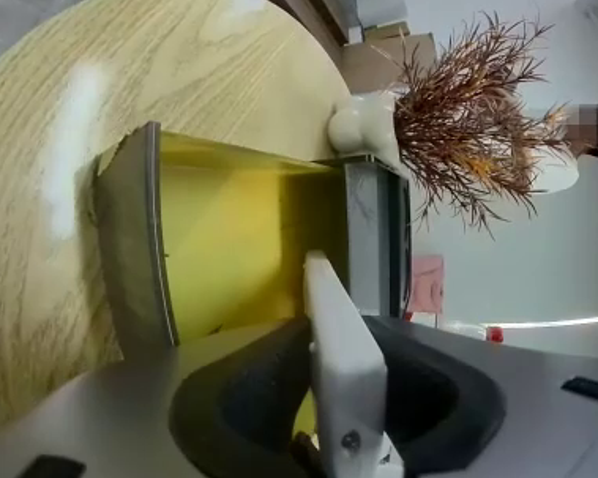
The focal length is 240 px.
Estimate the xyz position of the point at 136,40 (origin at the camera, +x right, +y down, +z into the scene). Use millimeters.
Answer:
(-85, -93, 84)

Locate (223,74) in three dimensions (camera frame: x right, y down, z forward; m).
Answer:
(-0.053, -0.105, 0.133)

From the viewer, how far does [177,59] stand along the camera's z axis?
0.347ft

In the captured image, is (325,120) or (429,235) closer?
(325,120)

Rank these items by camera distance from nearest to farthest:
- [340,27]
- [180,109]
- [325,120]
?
[180,109] → [325,120] → [340,27]

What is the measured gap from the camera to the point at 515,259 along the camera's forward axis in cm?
145.9

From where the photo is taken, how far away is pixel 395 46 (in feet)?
5.478

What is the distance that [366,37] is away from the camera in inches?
71.37

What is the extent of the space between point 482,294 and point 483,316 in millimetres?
191

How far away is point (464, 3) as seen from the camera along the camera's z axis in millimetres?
1288

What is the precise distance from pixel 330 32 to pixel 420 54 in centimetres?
85.6

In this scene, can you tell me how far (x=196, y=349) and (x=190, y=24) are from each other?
0.562ft

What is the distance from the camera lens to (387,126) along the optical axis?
0.214 metres

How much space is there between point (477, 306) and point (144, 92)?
226.1 centimetres

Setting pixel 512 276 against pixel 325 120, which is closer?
pixel 325 120

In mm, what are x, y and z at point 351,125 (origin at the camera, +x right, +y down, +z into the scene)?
(55, -125, 238)

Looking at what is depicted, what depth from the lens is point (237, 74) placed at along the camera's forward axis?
0.143 meters

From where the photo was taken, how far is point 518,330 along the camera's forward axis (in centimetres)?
143.8

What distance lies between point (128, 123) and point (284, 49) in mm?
164

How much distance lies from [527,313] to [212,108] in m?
2.369

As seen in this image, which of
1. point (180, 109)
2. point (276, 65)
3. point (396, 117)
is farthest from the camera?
point (396, 117)

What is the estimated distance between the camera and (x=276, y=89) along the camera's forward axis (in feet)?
0.591

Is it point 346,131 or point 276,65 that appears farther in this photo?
point 346,131
